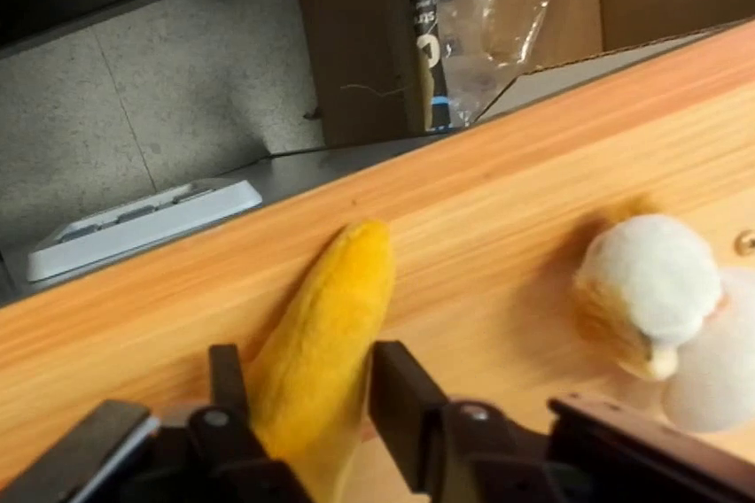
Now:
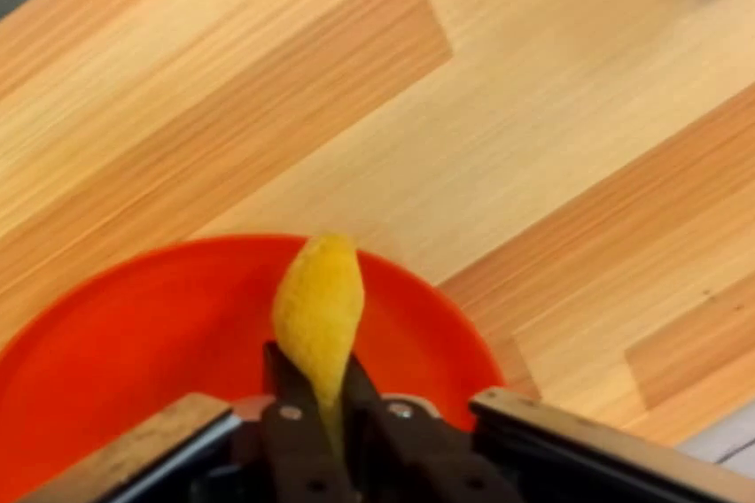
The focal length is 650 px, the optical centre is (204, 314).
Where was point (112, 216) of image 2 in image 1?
out of view
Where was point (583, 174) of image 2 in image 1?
out of view
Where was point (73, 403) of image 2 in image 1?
out of view
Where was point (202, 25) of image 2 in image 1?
[159, 360]
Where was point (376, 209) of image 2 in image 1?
out of view
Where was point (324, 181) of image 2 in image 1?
out of view
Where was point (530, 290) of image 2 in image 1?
out of view
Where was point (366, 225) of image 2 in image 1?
out of view
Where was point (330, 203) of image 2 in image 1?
out of view
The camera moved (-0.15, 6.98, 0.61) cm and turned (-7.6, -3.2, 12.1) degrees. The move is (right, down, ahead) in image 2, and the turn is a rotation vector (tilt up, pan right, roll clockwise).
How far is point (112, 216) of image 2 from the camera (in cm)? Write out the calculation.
In image 1: out of view, so can't triangulate
Estimated depth ≈ 19.4 cm
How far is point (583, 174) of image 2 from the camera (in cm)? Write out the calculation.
In image 1: out of view, so can't triangulate
Estimated depth ≈ 20.7 cm
